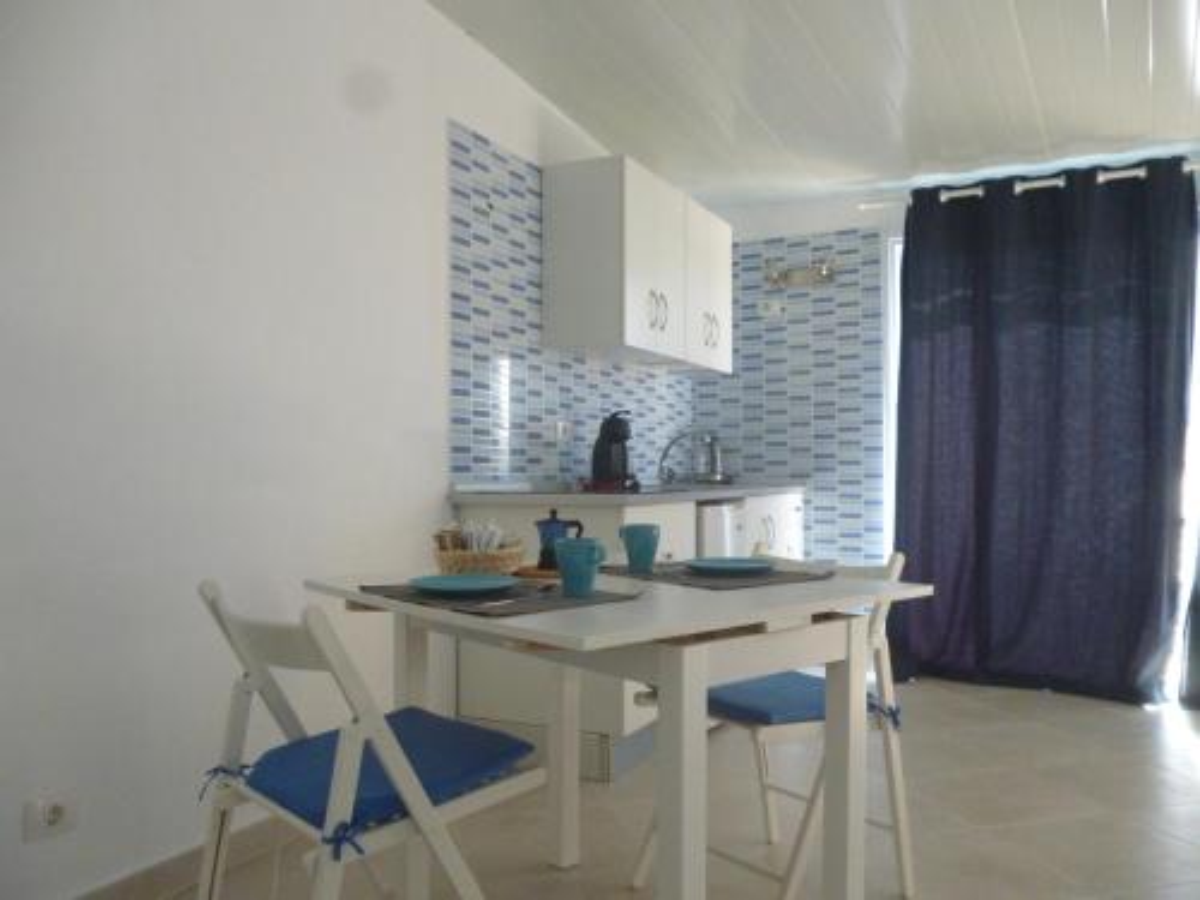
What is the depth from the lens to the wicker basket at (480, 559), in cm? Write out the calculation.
Opposite edges: (436, 563), (524, 559)
Actual size across the line of sight: about 17.0 cm
Size in the image = sqrt((524 - 436)^2 + (563 - 559)^2) = 88 px
Focal length: about 910 px
Depth = focal length * actual size / size in the image = 910 * 17.0 / 88 = 175.8 cm
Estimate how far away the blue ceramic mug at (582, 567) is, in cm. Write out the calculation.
Opposite edges: (579, 537), (579, 597)
Actual size across the line of sight: about 10.0 cm
Size in the image = 597 - 537 = 60 px
Depth = focal length * actual size / size in the image = 910 * 10.0 / 60 = 151.7 cm
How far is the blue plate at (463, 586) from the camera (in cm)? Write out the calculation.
Opposite edges: (410, 587), (517, 584)
Actual size across the line of sight: about 17.9 cm
Size in the image = sqrt((517 - 410)^2 + (587 - 584)^2) = 107 px
Depth = focal length * actual size / size in the image = 910 * 17.9 / 107 = 152.2 cm
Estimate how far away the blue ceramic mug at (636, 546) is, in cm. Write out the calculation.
Opposite edges: (639, 523), (639, 575)
Actual size across the line of sight: about 10.3 cm
Size in the image = 575 - 523 = 52 px
Depth = focal length * actual size / size in the image = 910 * 10.3 / 52 = 180.2 cm
